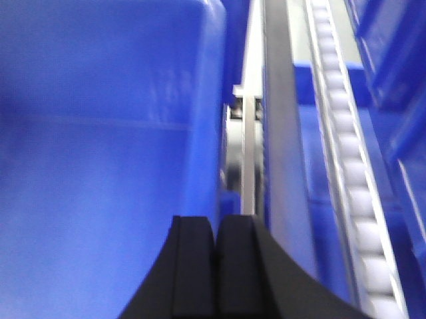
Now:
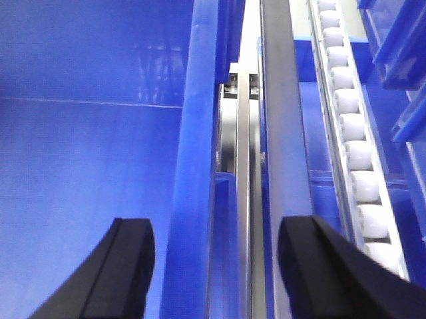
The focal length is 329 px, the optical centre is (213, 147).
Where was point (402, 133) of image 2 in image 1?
[396, 154]
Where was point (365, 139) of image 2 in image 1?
[361, 160]
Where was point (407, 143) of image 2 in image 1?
[399, 164]
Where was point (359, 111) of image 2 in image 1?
[355, 134]
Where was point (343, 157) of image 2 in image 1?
[341, 177]
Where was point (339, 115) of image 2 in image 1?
[336, 138]
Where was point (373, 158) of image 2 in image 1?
[368, 179]
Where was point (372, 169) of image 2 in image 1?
[368, 189]
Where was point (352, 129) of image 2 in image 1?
[349, 151]
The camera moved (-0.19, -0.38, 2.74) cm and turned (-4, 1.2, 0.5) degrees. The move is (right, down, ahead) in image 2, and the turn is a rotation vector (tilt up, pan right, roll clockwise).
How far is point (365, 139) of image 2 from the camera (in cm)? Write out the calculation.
Same point in image 1: (361, 160)
Lens distortion: small
Without the rotation = (361, 160) rotated by (4, -1.2, -0.5) degrees = (353, 136)
Shift in x = 353 - 365 = -12 px
Pixels from centre = 353 - 213 = 140 px
Depth = (focal length * move right - pixels from centre * move ahead) / shift = (329 * (-0.19) - 140 * 2.74) / (-12) = (-62.51 - 383.6) / (-12) = -446.11 / (-12) = 37.2 cm
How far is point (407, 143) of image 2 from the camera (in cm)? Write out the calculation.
Same point in image 1: (399, 164)
Lens distortion: small
Without the rotation = (399, 164) rotated by (4, -1.2, -0.5) degrees = (390, 139)
Shift in x = 390 - 407 = -17 px
Pixels from centre = 390 - 213 = 177 px
Depth = (focal length * move right - pixels from centre * move ahead) / shift = (329 * (-0.19) - 177 * 2.74) / (-17) = (-62.51 - 484.98) / (-17) = -547.49 / (-17) = 32.2 cm
